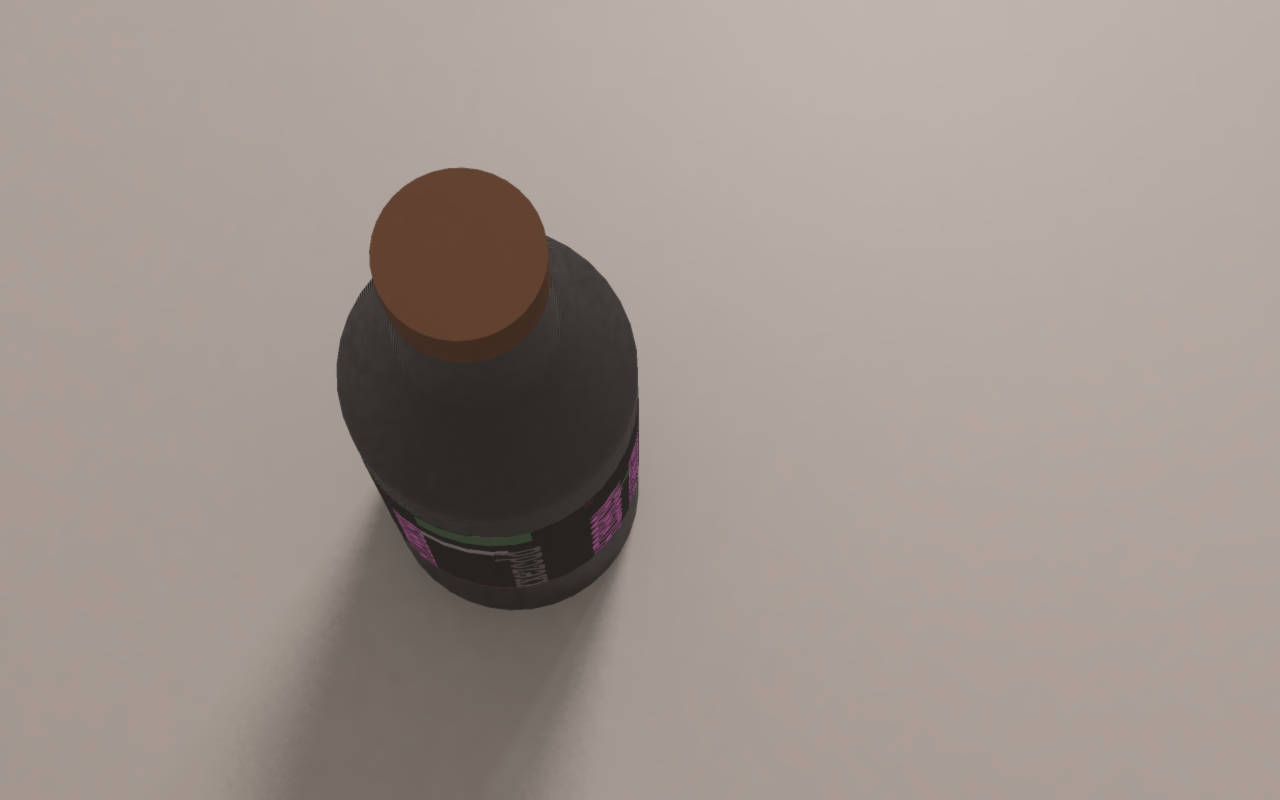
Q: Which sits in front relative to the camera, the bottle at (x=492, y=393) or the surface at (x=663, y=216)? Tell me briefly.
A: The bottle at (x=492, y=393) is closest.
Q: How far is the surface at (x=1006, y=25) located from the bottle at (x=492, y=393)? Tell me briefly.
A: 26.0 cm or so.
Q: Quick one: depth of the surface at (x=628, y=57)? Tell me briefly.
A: I'd say 73.8 cm.
